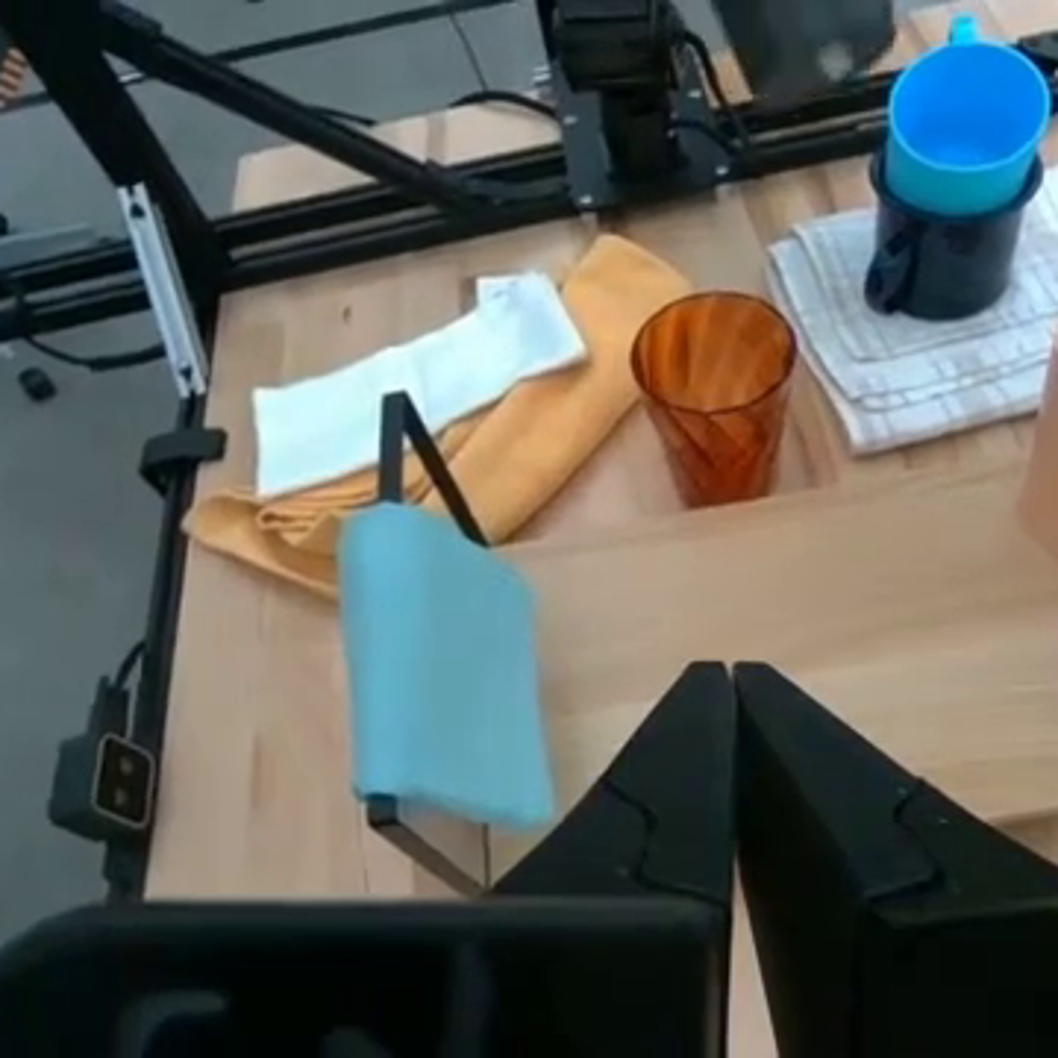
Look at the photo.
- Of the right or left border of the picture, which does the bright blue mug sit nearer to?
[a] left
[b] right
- [b] right
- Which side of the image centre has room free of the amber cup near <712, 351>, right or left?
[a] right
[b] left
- [b] left
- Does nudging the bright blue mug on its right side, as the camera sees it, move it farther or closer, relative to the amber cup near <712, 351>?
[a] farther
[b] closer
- [b] closer
